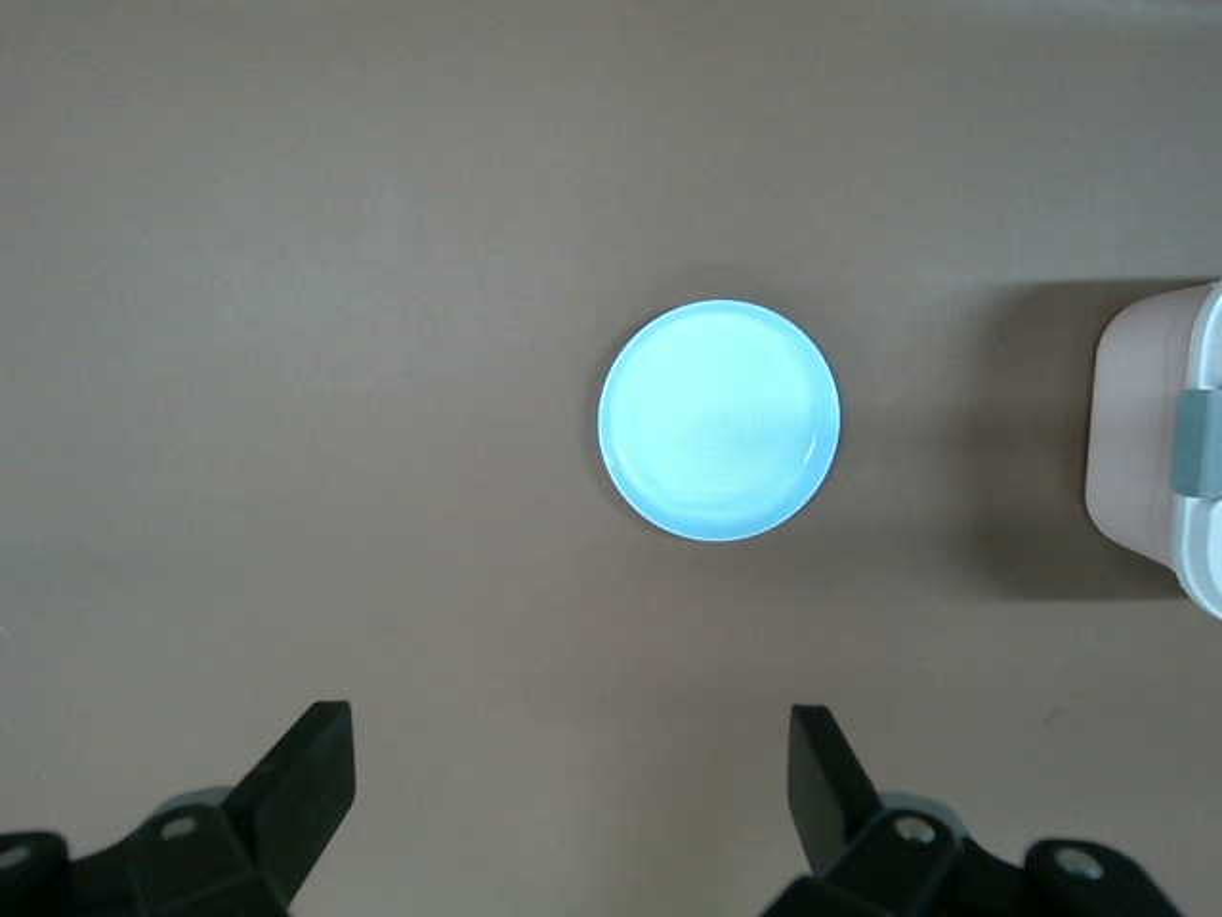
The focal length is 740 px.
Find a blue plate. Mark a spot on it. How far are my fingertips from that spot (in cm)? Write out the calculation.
Where the fingertips would meet: pixel (570, 746), depth ≈ 16.4 cm
Blue plate: pixel (718, 409), depth ≈ 58.1 cm
Forward = object depth - fingertip depth = 58.1 - 16.4 = 41.7 cm
Right of the fingertips ≈ 9.0 cm
Down from the fingertips ≈ -10.7 cm
Total distance = √(forward² + right² + down²) = √(41.7² + 9.0² + (-10.7)²) = 44.0 cm
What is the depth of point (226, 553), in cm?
60.1
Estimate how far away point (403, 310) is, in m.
0.574
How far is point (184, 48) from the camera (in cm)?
54.5
